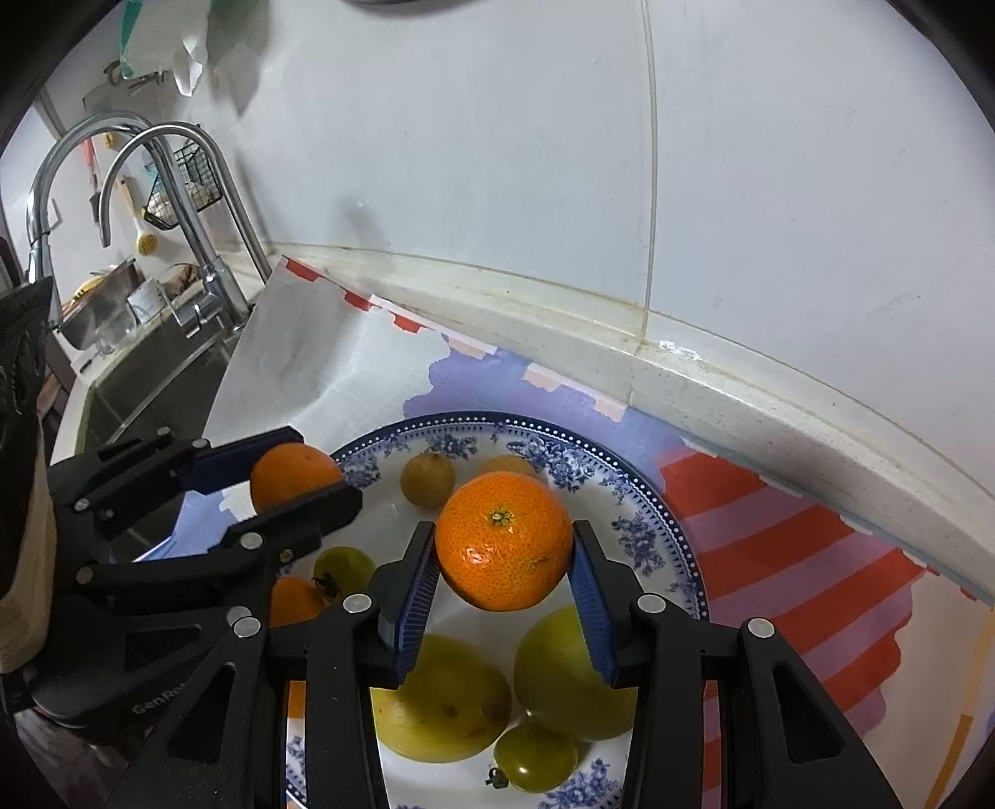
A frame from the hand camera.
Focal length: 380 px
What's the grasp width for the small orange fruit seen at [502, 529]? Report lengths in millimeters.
38 mm
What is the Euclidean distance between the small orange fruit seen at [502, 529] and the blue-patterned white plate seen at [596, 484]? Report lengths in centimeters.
It comes to 8.4 cm.
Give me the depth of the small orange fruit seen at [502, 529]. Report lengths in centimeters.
Close to 9.8 cm.
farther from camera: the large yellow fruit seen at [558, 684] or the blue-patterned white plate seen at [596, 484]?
the blue-patterned white plate
